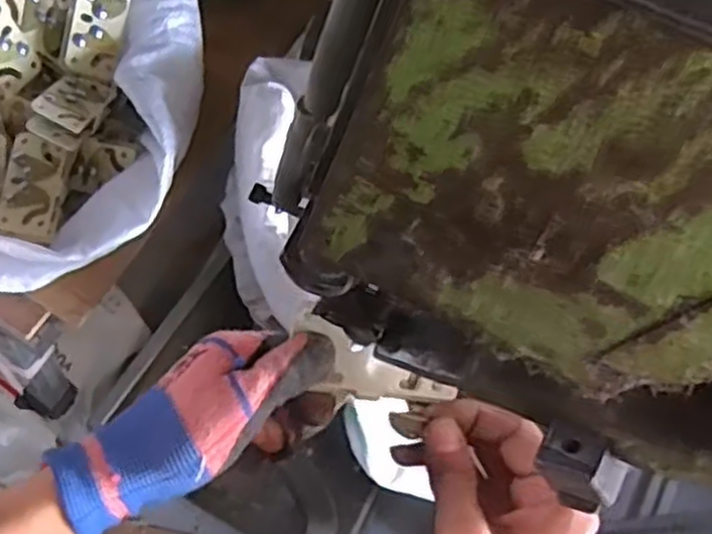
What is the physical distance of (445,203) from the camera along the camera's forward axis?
18.0 cm

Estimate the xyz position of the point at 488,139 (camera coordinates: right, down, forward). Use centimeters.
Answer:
(2.3, -2.4, 15.7)

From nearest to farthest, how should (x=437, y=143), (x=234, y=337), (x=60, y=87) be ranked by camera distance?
(x=437, y=143)
(x=234, y=337)
(x=60, y=87)

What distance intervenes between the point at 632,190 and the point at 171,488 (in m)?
0.237

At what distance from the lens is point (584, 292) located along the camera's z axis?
0.190m

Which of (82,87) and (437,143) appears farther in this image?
(82,87)

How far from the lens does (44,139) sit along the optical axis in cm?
52.2

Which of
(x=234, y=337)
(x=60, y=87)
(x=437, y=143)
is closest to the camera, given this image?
(x=437, y=143)

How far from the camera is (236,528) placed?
51.19 inches

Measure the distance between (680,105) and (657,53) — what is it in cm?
1.1

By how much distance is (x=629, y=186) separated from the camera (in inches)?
6.08

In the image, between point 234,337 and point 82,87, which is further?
point 82,87

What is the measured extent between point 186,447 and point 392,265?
0.157 m

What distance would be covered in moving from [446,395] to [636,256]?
0.708 ft

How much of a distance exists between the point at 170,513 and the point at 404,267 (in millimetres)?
1219

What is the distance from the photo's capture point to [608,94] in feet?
0.450

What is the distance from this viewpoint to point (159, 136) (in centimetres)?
50.6

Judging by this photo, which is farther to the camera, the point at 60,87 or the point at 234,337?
the point at 60,87

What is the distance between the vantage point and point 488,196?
0.172 metres

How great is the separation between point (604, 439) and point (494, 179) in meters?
0.127

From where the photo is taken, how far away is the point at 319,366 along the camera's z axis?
36.2cm

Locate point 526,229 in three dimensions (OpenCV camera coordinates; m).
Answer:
(0.033, -0.007, 0.176)

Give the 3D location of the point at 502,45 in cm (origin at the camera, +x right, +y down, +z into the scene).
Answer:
(2.2, -3.6, 13.6)
